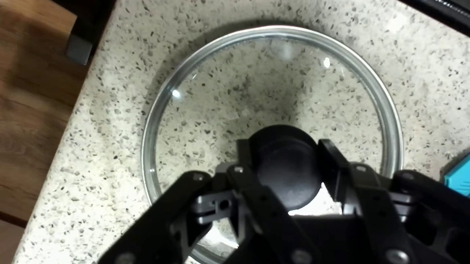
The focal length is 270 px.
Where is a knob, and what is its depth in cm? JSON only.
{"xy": [288, 180], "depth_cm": 15.7}
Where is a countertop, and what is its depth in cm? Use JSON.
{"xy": [99, 157], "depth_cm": 20.2}
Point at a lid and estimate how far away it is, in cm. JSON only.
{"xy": [264, 88], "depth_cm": 20.2}
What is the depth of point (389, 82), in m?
0.207
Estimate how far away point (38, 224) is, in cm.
20.5
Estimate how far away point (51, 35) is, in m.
0.983
